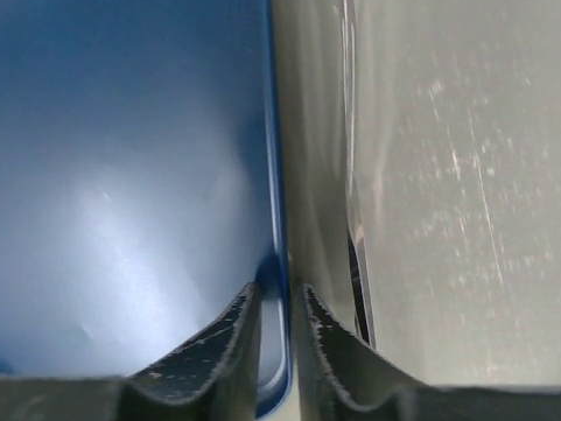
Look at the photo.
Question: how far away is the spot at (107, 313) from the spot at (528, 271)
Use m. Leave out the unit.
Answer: 0.141

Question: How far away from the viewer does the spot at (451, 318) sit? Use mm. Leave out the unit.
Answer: 147

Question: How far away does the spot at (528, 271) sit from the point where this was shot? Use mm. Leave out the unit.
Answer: 139

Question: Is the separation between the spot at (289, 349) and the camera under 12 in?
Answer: Yep.

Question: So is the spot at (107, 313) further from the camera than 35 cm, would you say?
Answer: Nope.

